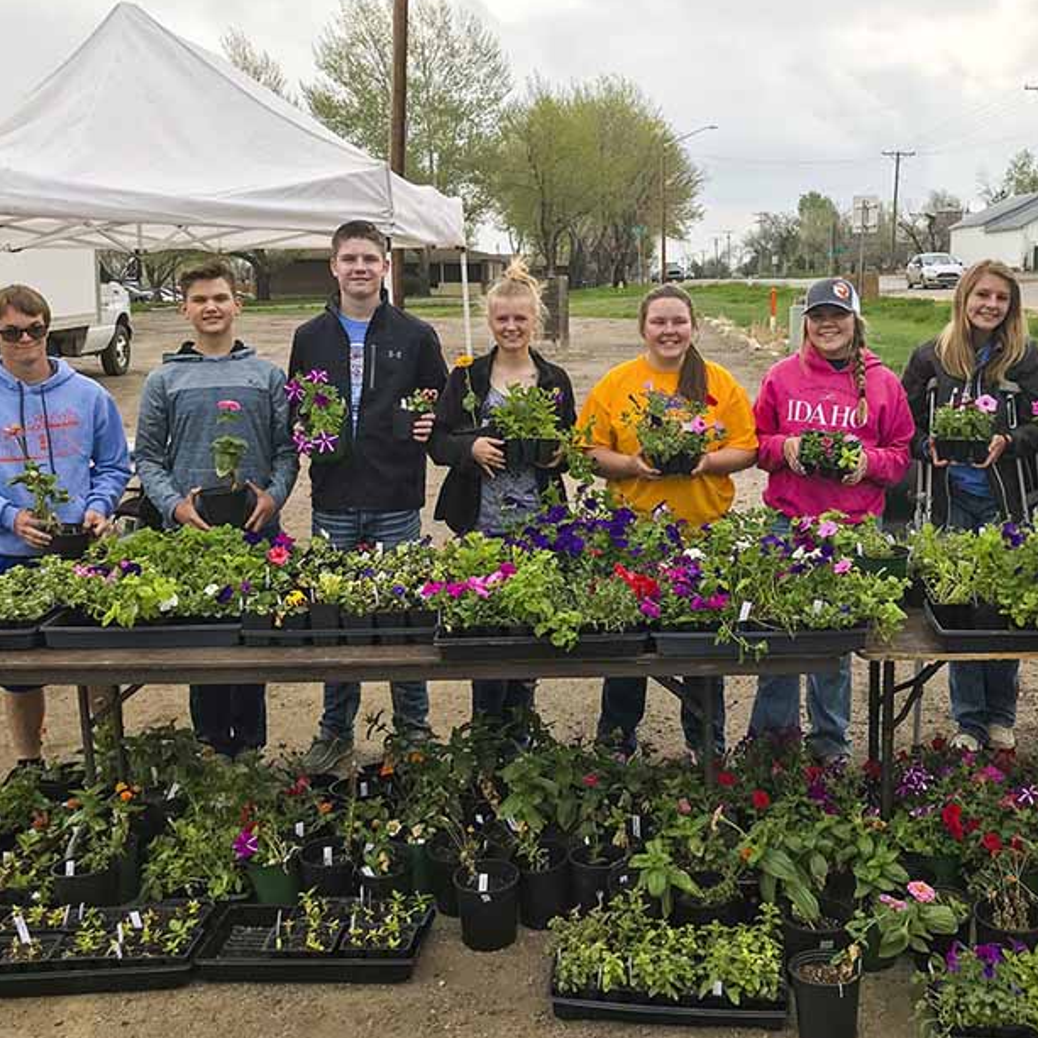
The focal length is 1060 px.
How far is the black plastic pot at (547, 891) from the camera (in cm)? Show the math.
Edges: (542, 843), (547, 927)
Actual size ≈ 25.3 cm
Apparent size = √((547 - 542)² + (927 - 843)²) = 84 px
Depth = focal length × actual size / apparent size = 1060 × 25.3 / 84 = 319.3 cm
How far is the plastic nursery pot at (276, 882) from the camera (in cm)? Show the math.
Edges: (248, 883), (300, 883)
Actual size ≈ 15.5 cm
Apparent size = 300 - 248 = 52 px
Depth = focal length × actual size / apparent size = 1060 × 15.5 / 52 = 316.0 cm
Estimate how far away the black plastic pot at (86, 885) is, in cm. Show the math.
Edges: (53, 886), (118, 885)
Actual size ≈ 19.6 cm
Apparent size = √((118 - 53)² + (886 - 885)²) = 65 px
Depth = focal length × actual size / apparent size = 1060 × 19.6 / 65 = 319.6 cm
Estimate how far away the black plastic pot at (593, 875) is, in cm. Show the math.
Edges: (586, 846), (586, 910)
Actual size ≈ 18.8 cm
Apparent size = 910 - 846 = 64 px
Depth = focal length × actual size / apparent size = 1060 × 18.8 / 64 = 311.4 cm
